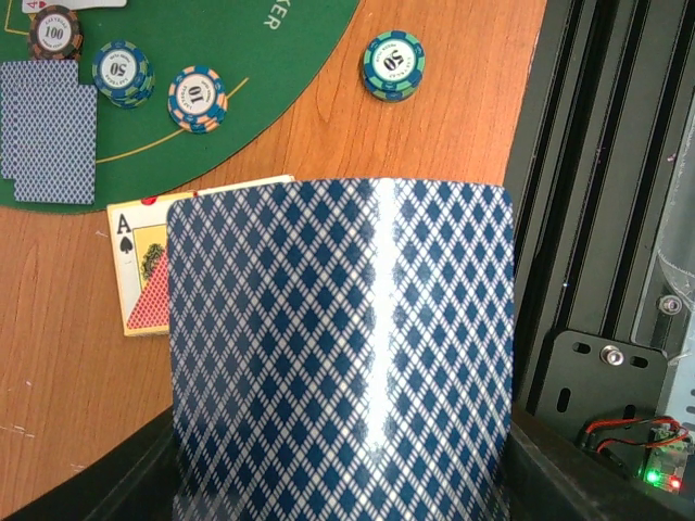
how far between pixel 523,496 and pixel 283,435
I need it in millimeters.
approx. 41 mm
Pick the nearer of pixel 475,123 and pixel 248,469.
pixel 248,469
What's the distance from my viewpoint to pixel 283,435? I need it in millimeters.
approx. 60 mm
